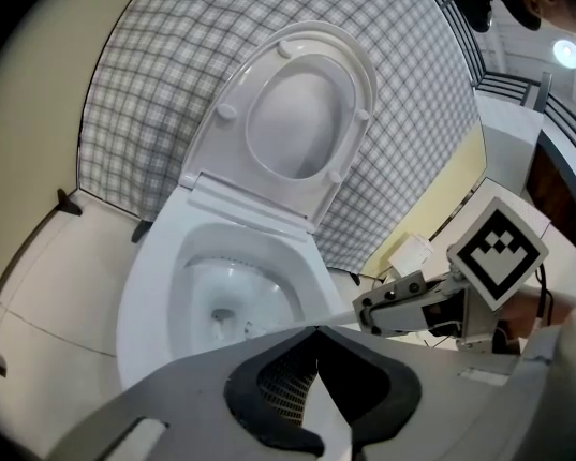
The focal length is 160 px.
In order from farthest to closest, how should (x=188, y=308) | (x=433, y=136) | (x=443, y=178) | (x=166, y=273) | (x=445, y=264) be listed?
(x=445, y=264) → (x=443, y=178) → (x=433, y=136) → (x=188, y=308) → (x=166, y=273)

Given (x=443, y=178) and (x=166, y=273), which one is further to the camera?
(x=443, y=178)

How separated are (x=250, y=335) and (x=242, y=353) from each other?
0.404 metres

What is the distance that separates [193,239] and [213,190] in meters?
0.119

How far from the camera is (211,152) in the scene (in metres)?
0.320

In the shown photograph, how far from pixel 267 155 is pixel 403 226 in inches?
46.56

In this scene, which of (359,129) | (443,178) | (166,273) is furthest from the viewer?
(443,178)

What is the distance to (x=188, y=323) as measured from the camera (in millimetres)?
270

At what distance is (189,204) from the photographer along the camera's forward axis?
0.297m

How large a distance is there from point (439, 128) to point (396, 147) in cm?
38.5

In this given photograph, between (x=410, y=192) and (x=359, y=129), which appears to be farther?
(x=410, y=192)

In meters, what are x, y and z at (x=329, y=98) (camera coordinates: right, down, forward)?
(0.102, -0.359, 0.362)

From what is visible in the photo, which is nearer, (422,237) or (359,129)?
(359,129)

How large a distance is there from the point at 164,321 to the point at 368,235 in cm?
112.6

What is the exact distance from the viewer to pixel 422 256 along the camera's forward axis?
0.968 metres

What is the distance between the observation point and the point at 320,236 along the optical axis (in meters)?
0.928

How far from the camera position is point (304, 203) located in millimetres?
443

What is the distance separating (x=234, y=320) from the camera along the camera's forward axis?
1.425ft

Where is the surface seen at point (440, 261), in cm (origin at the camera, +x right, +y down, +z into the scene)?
(158.7, 30.7, 125.7)

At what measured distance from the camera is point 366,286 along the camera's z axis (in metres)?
1.302

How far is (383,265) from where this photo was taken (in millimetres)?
1340

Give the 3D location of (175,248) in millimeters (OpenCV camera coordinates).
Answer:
(-162, 23, 211)

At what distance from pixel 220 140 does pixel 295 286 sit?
0.366 metres
